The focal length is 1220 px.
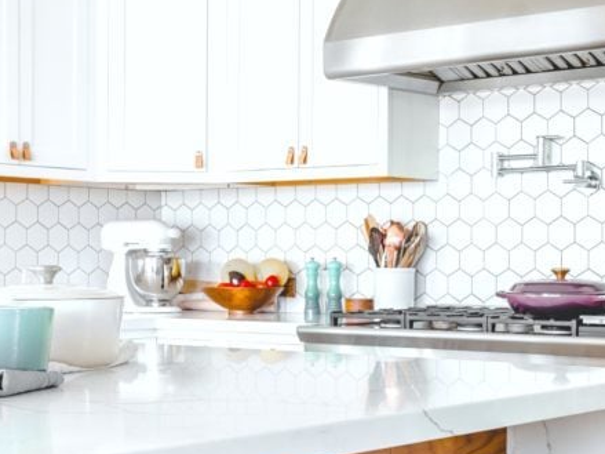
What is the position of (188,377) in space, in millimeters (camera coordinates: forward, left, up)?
(1878, 175, -231)

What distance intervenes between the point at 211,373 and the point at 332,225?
2.53 meters

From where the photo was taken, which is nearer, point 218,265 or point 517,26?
point 517,26

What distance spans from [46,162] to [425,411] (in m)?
2.91

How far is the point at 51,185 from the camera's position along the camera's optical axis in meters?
4.57

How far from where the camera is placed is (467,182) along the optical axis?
4.11 meters

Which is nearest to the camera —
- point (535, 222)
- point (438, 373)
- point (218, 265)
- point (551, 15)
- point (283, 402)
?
point (283, 402)

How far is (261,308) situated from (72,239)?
0.80 m

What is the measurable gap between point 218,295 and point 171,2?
3.45 ft

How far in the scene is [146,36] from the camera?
4.35m

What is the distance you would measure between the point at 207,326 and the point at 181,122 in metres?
0.77

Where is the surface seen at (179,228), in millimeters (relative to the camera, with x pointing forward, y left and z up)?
(4768, 475, -6)

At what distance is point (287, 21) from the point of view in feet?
13.7

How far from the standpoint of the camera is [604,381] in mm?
1848

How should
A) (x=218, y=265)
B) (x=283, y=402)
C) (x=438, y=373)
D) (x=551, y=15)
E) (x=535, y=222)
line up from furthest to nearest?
(x=218, y=265)
(x=535, y=222)
(x=551, y=15)
(x=438, y=373)
(x=283, y=402)

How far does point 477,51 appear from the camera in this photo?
342cm

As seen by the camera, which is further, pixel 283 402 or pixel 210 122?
pixel 210 122

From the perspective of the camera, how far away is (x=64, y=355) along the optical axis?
1.98 metres

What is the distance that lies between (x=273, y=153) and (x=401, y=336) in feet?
3.15

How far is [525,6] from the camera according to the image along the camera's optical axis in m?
3.36

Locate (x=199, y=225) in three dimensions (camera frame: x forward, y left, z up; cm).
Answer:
(485, 41, 0)

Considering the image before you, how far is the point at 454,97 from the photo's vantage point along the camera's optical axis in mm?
4137
